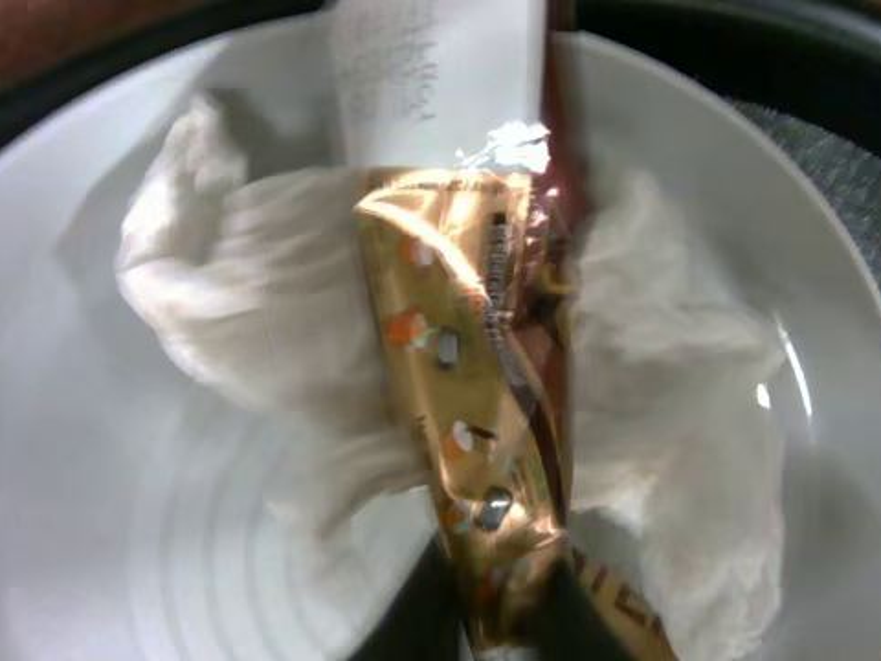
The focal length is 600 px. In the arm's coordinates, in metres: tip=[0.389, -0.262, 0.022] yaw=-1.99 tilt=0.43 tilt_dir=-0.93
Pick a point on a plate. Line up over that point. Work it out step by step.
Plate: at (78, 535)
Going straight down, the gripper lands at: (492, 543)
Offset right in the image ≈ -0.069 m
Offset up in the image ≈ -0.002 m
Image right, in the arm's axes = (cos(yaw), sin(yaw)) = (cos(-1.99), sin(-1.99)) = (-0.407, -0.913)
Image up, in the arm's axes = (-sin(yaw), cos(yaw)) = (0.913, -0.407)
Move = offset right · image right + offset up · image up = -0.069 · (-0.407, -0.913) + (-0.002) · (0.913, -0.407) = (0.026, 0.064) m
New position = tip + move = (0.389, -0.262) + (0.026, 0.064) = (0.415, -0.198) m
Length of the move = √(0.026² + 0.064²) = 0.069 m
Lined up to begin with (within 0.02 m)? 0.069 ≥ 0.02, so no
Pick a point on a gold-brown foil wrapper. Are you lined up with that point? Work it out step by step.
Gold-brown foil wrapper: at (463, 369)
Going straight down, the gripper lands at: (492, 543)
Offset right in the image ≈ -0.006 m
Offset up in the image ≈ 0.029 m
Image right, in the arm's axes = (cos(yaw), sin(yaw)) = (cos(-1.99), sin(-1.99)) = (-0.407, -0.913)
Image up, in the arm's axes = (-sin(yaw), cos(yaw)) = (0.913, -0.407)
Move = offset right · image right + offset up · image up = -0.006 · (-0.407, -0.913) + 0.029 · (0.913, -0.407) = (0.029, -0.006) m
New position = tip + move = (0.389, -0.262) + (0.029, -0.006) = (0.418, -0.268) m
Length of the move = √(0.029² + (-0.006)²) = 0.030 m
Lined up (within 0.02 m)? 0.030 ≥ 0.02, so no
